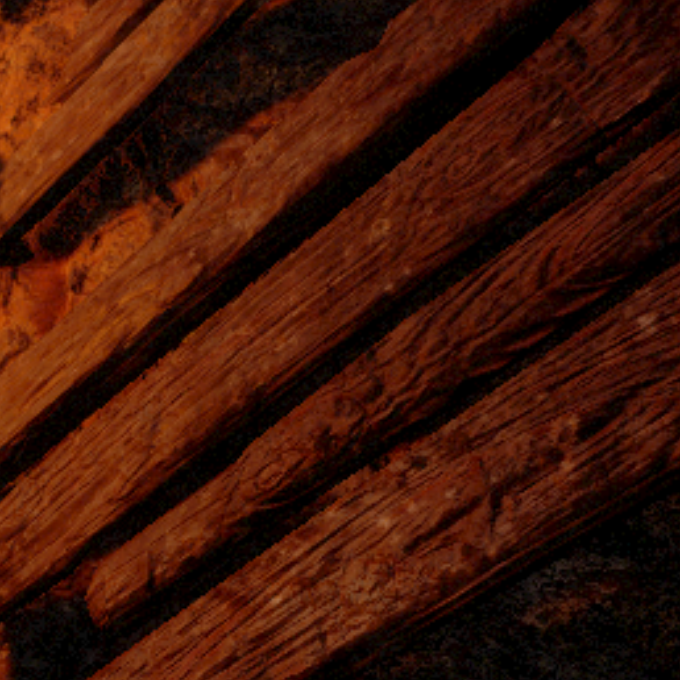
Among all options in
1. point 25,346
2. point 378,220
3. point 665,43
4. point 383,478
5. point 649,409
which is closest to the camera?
point 649,409

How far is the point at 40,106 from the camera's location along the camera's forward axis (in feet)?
7.71

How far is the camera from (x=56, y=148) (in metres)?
2.20

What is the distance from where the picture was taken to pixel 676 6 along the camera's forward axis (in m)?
1.35

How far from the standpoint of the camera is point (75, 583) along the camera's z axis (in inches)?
70.0

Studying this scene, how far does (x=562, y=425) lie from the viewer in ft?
3.64

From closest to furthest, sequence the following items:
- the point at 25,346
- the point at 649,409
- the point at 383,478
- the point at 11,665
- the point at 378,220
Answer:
the point at 649,409
the point at 383,478
the point at 378,220
the point at 11,665
the point at 25,346

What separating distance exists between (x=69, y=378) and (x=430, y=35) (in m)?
0.94

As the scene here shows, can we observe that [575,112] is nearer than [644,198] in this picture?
No

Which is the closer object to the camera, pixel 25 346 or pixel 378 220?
pixel 378 220

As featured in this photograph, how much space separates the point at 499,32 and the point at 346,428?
71cm

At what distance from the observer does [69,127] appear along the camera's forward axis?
2.21 meters

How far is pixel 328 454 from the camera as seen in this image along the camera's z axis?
51.2 inches

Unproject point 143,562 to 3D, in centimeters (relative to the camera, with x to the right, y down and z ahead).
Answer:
(-34, 39, 139)

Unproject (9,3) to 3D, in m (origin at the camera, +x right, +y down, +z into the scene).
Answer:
(-0.95, -0.93, 2.53)

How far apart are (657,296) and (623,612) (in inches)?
22.7

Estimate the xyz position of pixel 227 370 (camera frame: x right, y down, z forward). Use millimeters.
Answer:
(-202, 63, 1497)

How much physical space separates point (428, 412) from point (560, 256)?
11.2 inches

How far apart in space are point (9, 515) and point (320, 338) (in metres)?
0.76

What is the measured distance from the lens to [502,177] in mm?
1373

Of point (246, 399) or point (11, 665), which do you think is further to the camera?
point (11, 665)

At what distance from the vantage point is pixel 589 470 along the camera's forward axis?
106 centimetres

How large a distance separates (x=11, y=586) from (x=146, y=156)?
118 centimetres
